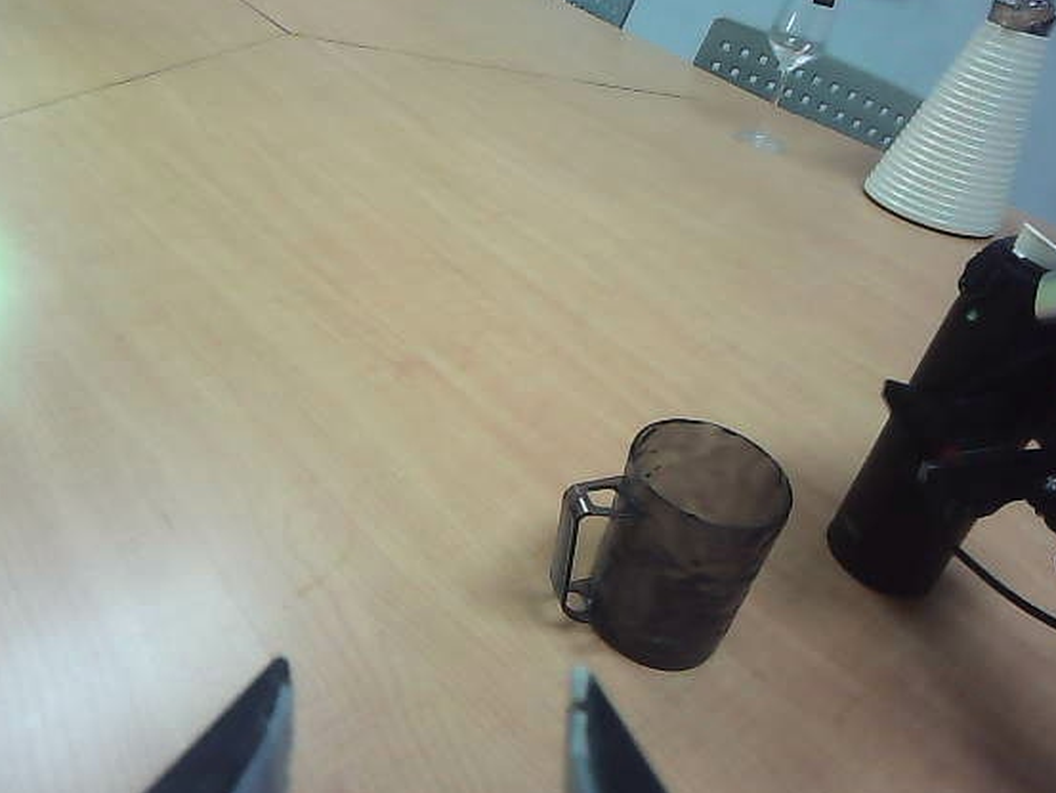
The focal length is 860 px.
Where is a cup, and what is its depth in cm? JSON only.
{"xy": [686, 543], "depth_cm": 37.3}
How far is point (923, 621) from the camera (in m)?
0.482
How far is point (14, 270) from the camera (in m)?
0.582
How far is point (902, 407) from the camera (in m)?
0.454
